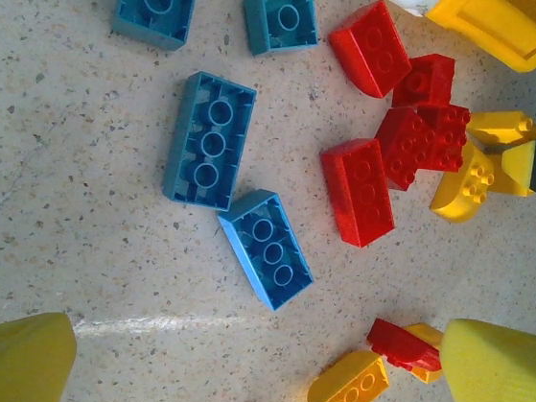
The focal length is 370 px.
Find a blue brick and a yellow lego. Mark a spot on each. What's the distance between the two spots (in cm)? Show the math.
Blue brick: pixel (256, 225), depth ≈ 21.5 cm
Yellow lego: pixel (345, 389), depth ≈ 26.1 cm
Difference across the image ≈ 13.4 cm
Depth difference = 26.1 - 21.5 = 4.6 cm
Distance = √(difference across the image² + depth difference²) = √(13.4² + 4.6²) = 14.2 cm
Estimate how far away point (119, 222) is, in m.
0.193
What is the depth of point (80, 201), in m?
0.183
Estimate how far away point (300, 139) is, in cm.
23.5
